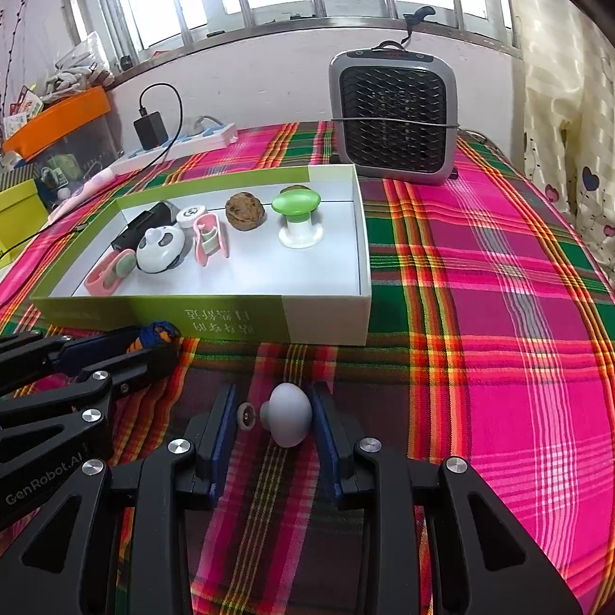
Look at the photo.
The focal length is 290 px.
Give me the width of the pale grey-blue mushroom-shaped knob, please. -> 1.9 centimeters
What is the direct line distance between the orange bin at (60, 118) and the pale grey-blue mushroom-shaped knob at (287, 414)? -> 66.2 centimeters
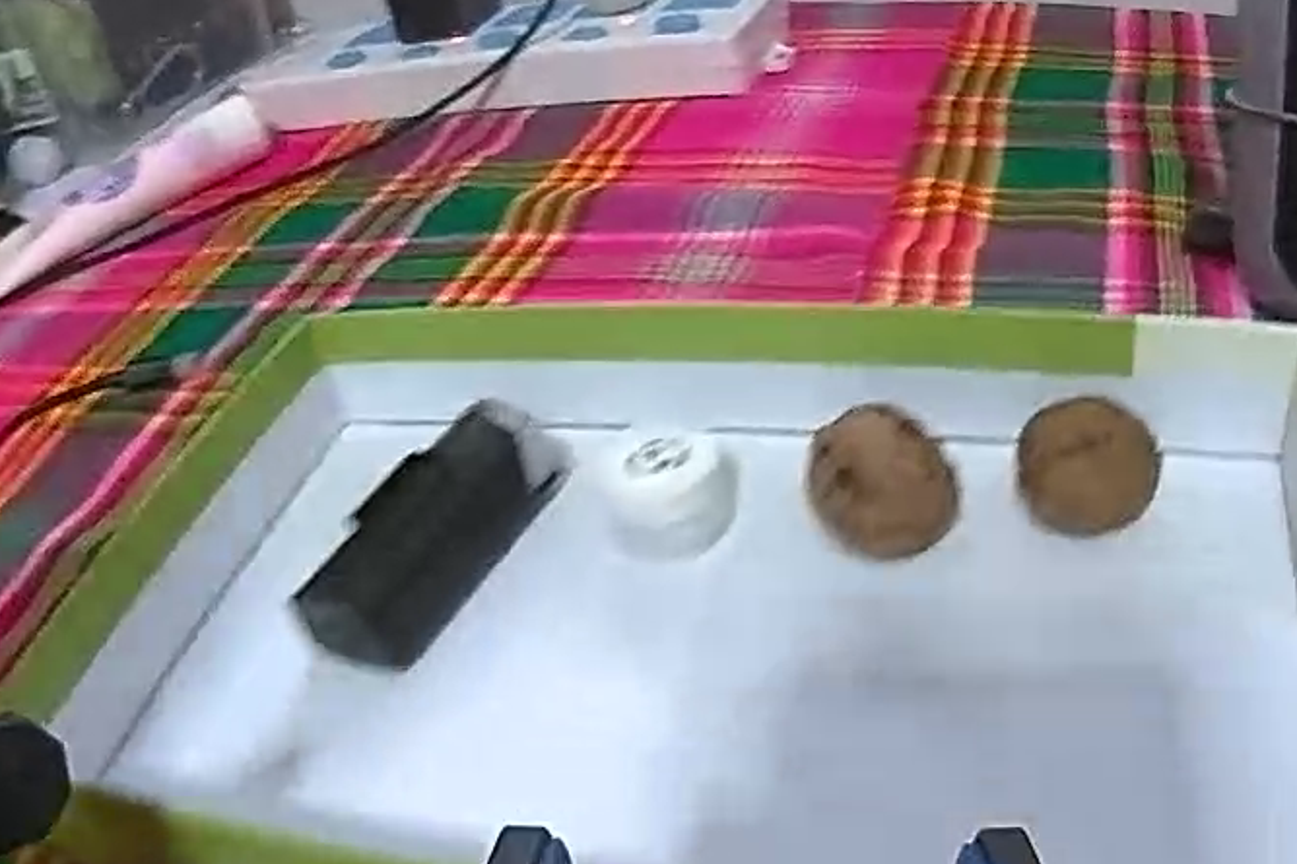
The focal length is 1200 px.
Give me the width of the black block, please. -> 3.2 centimeters
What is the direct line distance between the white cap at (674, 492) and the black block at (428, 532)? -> 5.3 centimeters
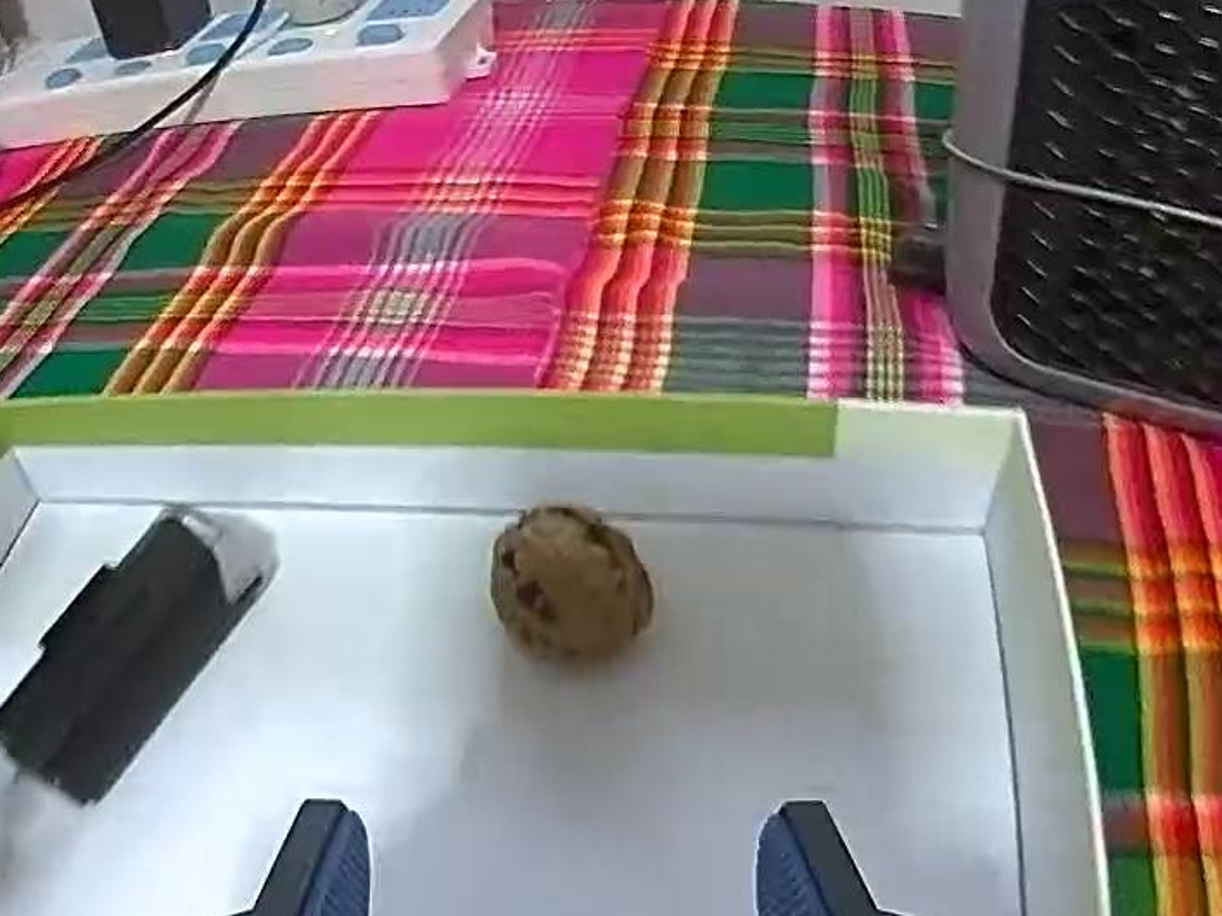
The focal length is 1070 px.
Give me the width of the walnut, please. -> 2.8 centimeters
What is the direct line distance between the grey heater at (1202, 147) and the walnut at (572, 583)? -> 15.7 centimeters
